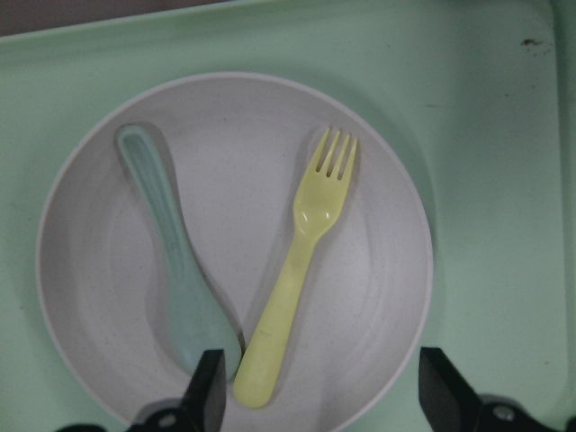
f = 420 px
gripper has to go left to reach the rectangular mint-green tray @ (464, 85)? nope
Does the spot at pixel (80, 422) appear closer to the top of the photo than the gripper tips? nope
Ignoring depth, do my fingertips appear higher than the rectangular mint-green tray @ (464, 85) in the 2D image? nope
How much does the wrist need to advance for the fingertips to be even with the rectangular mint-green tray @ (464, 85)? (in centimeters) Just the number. 7.5
